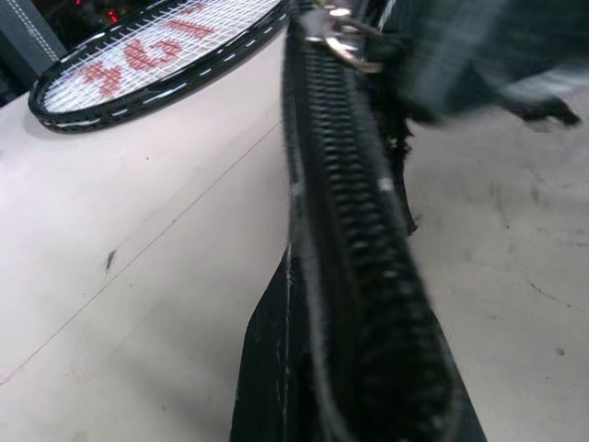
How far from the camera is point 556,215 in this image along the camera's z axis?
15.1cm

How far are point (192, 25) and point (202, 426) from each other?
42.6 cm

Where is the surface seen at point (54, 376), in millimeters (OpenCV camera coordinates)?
(-112, 72, 168)

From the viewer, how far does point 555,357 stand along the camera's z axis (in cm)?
11.7

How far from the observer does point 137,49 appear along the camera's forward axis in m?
0.415

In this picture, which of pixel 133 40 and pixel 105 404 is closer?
pixel 105 404

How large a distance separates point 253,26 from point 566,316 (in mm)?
324

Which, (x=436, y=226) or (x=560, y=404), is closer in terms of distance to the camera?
(x=560, y=404)

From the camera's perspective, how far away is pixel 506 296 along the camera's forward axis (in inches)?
5.31

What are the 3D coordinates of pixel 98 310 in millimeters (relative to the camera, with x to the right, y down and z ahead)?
(-102, 46, 188)

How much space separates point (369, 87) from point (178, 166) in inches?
8.55

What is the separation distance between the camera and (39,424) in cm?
15.4

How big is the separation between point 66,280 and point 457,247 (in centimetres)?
21.2

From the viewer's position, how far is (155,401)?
146 mm

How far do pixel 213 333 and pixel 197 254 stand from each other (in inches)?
1.99

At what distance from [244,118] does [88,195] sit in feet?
0.423

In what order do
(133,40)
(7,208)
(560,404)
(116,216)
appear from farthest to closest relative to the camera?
(133,40)
(7,208)
(116,216)
(560,404)

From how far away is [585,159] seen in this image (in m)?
0.166

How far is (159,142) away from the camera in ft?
0.948

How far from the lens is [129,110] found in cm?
32.2

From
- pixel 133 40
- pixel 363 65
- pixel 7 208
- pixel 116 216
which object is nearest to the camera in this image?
pixel 363 65

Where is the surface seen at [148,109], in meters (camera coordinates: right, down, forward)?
(-0.131, -0.102, 0.325)

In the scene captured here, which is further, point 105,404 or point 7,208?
point 7,208
